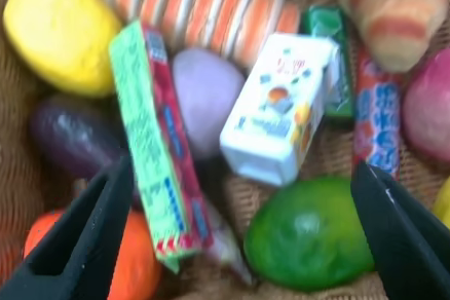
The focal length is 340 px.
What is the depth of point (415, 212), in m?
0.10
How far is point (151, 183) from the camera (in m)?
0.17
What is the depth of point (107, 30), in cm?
19.6
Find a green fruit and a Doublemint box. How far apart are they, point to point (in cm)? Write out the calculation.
Green fruit: at (306, 250), depth: about 17.3 cm
Doublemint box: at (167, 181), depth: about 16.9 cm
Offset in the image plane: about 8.0 cm
Depth offset = 17.3 - 16.9 = 0.4 cm
Straight-line distance = sqrt(offset in the image plane^2 + depth offset^2) = sqrt(8.0^2 + 0.4^2) = 8.0 cm
